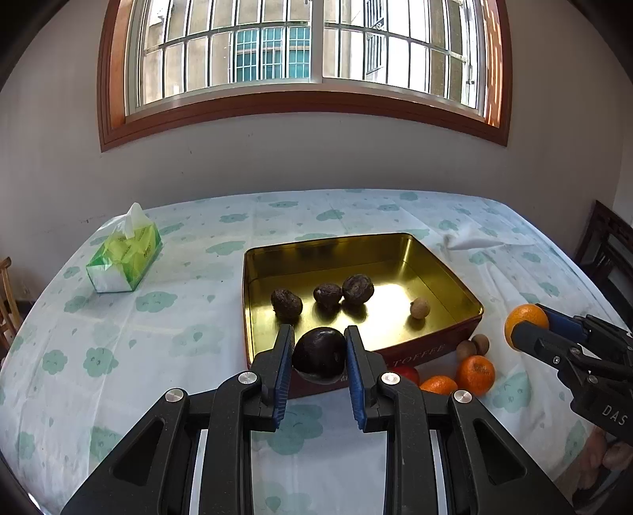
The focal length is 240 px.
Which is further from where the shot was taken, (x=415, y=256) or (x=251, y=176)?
(x=251, y=176)

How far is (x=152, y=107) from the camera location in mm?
555

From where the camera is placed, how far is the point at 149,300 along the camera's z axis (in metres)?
0.281

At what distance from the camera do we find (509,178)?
2.526 ft

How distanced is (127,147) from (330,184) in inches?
28.03

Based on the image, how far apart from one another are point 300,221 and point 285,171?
30.3cm

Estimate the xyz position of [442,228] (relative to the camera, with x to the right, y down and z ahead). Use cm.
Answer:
(27.3, -8.7, 47.6)

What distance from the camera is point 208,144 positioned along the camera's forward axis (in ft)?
2.012

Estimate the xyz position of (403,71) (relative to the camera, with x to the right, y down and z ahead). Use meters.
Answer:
(0.347, -0.797, 0.701)

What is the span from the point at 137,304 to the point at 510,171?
1.286m

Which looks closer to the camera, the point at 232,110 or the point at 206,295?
the point at 206,295

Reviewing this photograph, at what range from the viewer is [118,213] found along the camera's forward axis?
2.170 ft

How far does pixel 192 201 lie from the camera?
1.865 ft

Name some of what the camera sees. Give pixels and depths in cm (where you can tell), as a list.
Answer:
- table (165, 348): 22.2 cm
- smooth dark fruit (319, 355): 10.6 cm
- green tissue pack (124, 256): 28.2 cm
- gold tin tray (451, 277): 26.1 cm
- red fruit (408, 372)

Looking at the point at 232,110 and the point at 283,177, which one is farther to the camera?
the point at 283,177

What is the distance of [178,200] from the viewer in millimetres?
690

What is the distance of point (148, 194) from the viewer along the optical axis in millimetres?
655

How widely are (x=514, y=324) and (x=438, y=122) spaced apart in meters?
0.788
